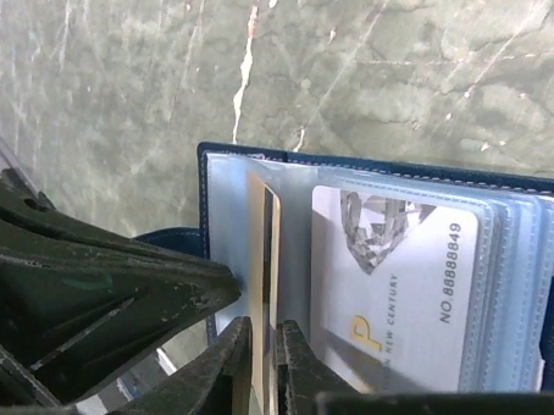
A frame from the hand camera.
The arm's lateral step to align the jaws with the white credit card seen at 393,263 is 1.3 inches to the right.
